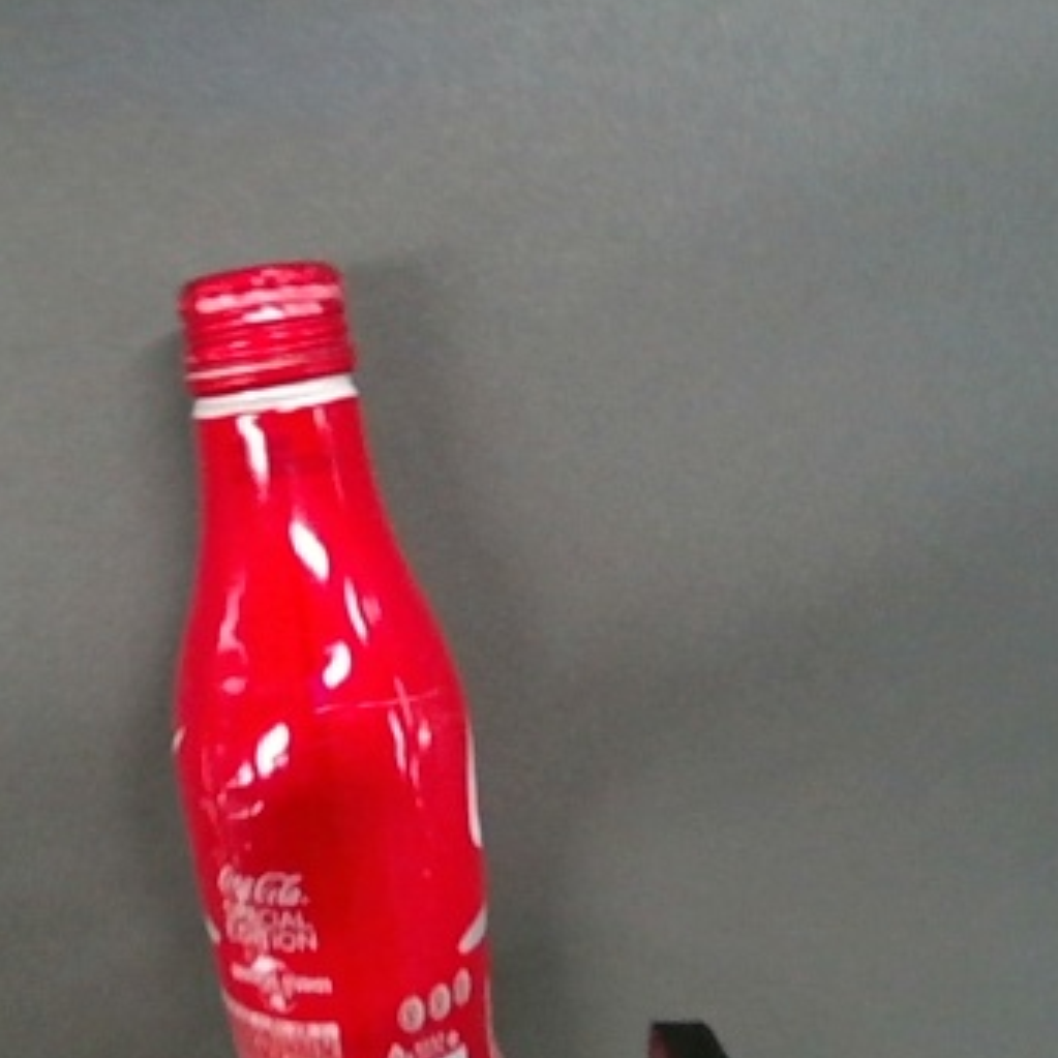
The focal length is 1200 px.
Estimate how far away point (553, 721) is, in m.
0.240
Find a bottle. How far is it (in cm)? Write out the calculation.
Position in the image: (321, 743)
Edge pixels: (188, 822), (472, 770)
Size in the image = sqrt((472 - 188)^2 + (822 - 770)^2) = 289 px
True size ≈ 4.9 cm
Distance = focal length * true size / size in the image = 1200 * 4.9 / 289 = 20.3 cm
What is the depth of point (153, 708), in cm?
23.5
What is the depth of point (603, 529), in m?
0.231
